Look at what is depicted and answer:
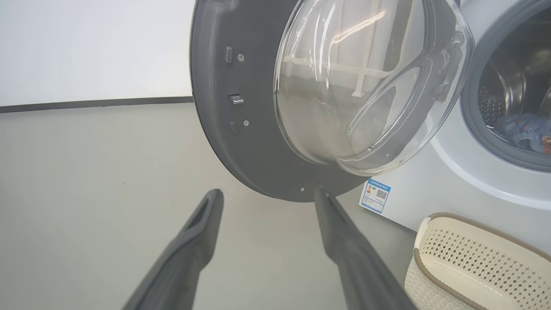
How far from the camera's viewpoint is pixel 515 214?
46.1cm

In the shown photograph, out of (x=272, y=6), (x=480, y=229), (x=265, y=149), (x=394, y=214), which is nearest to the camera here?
(x=272, y=6)

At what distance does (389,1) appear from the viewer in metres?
0.255

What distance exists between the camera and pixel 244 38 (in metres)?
0.238

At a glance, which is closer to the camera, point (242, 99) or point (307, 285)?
point (242, 99)

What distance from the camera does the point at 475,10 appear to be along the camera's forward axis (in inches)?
14.83

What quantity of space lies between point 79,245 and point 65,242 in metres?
0.050

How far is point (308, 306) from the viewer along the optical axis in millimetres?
495

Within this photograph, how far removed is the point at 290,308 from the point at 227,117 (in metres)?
0.448

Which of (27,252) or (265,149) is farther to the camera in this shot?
(27,252)

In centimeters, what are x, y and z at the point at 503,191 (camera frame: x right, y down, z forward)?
(48.9, 7.9, 47.2)

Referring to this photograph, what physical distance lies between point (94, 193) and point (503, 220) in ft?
3.926

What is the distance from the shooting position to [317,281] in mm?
546

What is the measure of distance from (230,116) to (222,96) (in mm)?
26

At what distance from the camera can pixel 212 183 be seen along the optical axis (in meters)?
0.856

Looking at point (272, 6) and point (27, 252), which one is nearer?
point (272, 6)

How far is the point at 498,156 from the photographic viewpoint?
457mm

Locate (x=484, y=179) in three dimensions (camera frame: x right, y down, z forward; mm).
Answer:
(458, 53, 487)

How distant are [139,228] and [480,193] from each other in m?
0.890

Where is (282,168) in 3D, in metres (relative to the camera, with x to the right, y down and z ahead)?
(0.011, 0.021, 0.347)

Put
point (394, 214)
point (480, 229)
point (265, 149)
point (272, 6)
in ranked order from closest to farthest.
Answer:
point (272, 6) < point (265, 149) < point (480, 229) < point (394, 214)

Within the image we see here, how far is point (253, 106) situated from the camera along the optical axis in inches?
10.93

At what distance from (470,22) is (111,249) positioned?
0.968 m
